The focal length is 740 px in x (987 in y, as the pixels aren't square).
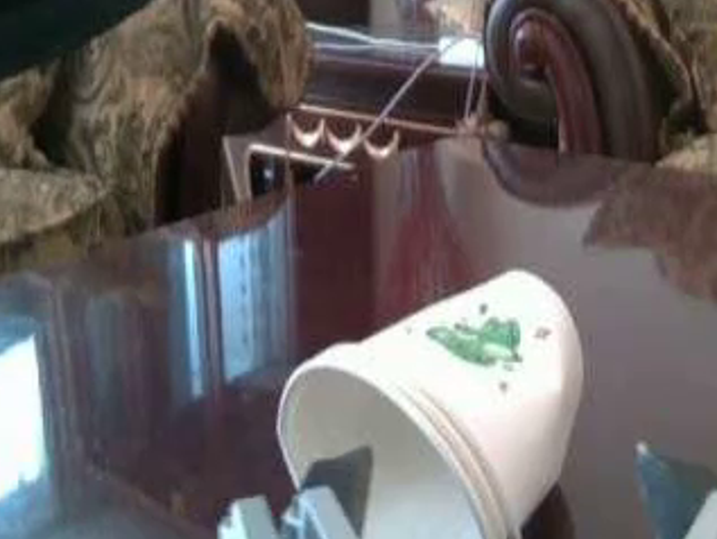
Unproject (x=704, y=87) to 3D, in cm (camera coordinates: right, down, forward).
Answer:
(58.7, -23.2, 118.0)

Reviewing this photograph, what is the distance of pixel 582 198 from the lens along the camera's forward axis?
0.629m

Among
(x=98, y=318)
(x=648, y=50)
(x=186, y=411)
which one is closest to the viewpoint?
(x=186, y=411)

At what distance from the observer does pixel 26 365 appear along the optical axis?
36.2 cm

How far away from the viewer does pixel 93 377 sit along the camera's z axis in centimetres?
35.1

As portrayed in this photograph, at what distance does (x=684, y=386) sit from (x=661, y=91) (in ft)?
3.228

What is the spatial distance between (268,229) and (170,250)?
2.87 inches

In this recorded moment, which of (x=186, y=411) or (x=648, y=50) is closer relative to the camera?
(x=186, y=411)

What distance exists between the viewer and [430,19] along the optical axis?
2066 millimetres

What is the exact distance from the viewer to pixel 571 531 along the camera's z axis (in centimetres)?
24.6

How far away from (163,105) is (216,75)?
0.245ft

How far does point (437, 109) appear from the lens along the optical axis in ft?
5.048

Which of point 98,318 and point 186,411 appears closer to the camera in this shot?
point 186,411

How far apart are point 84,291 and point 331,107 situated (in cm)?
131.6

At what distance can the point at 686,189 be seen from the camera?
0.665m

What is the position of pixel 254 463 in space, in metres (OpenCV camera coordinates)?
(-0.038, 0.054, 0.287)

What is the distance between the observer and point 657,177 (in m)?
0.702

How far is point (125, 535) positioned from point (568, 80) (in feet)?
3.618

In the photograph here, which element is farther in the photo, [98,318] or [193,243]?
[193,243]

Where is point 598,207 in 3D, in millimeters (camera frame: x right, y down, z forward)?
(204, -40, 608)

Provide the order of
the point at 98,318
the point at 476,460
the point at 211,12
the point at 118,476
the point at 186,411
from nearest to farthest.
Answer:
the point at 476,460
the point at 118,476
the point at 186,411
the point at 98,318
the point at 211,12

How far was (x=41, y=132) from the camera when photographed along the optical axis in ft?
3.563

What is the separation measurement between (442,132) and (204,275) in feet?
3.748
